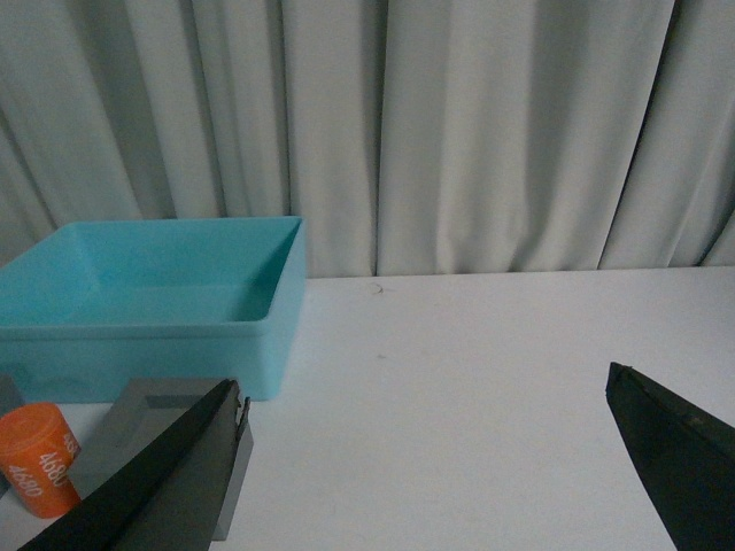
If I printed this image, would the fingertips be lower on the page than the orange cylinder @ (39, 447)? no
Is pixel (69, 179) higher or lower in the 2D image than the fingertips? higher
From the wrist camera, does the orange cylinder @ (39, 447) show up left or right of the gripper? left
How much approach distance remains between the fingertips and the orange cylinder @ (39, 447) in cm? 14.4 cm
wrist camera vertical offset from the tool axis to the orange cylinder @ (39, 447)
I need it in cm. 19.5 cm down
